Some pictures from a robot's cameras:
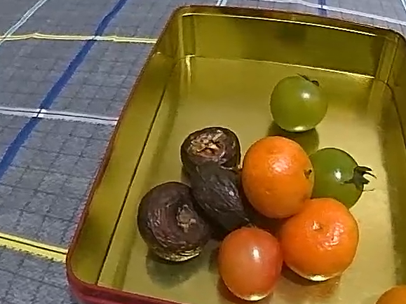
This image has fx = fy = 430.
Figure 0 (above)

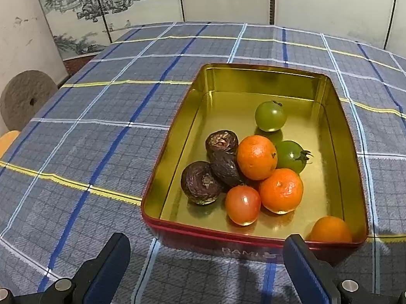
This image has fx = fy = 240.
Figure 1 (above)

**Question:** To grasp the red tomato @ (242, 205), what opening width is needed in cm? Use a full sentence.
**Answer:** The width of the red tomato @ (242, 205) is 3.0 cm.

